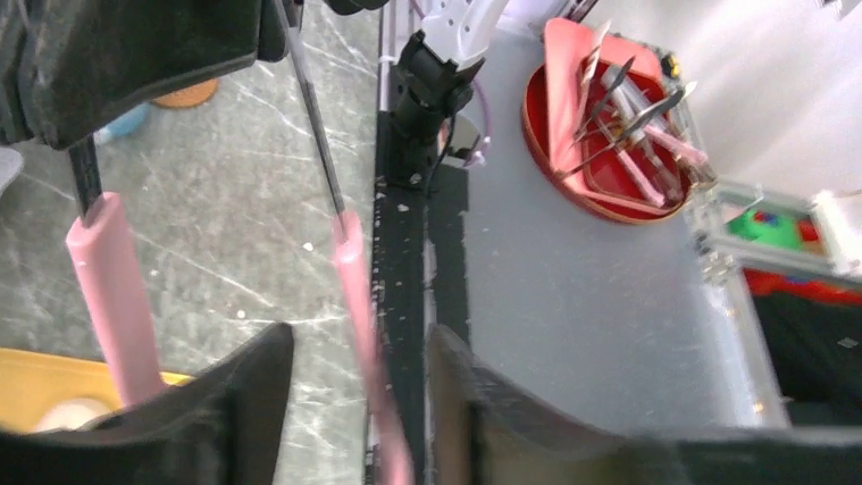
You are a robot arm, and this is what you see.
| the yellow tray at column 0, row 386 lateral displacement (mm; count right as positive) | -316 |
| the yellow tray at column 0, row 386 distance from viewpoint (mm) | 410 |
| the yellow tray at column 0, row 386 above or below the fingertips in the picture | below |
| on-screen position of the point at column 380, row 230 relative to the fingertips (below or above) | above |
